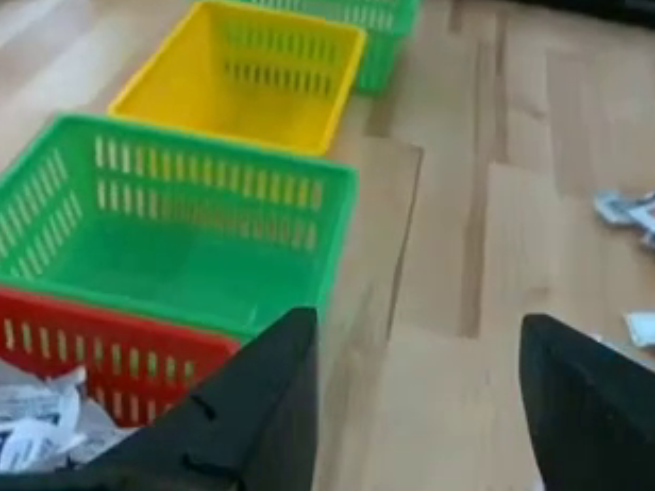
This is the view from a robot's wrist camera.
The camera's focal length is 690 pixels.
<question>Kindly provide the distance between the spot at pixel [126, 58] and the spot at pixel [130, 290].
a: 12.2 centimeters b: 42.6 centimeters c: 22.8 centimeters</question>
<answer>c</answer>
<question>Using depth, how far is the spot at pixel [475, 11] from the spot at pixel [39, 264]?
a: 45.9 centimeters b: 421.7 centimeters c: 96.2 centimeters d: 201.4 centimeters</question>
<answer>a</answer>
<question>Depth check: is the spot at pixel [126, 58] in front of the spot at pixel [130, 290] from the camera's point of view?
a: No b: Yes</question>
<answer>a</answer>
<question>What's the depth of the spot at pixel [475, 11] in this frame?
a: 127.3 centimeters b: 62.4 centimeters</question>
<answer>b</answer>
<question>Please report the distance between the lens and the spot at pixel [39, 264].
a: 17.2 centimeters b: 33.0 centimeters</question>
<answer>b</answer>
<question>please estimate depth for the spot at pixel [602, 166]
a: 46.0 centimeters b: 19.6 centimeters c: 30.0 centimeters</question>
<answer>a</answer>
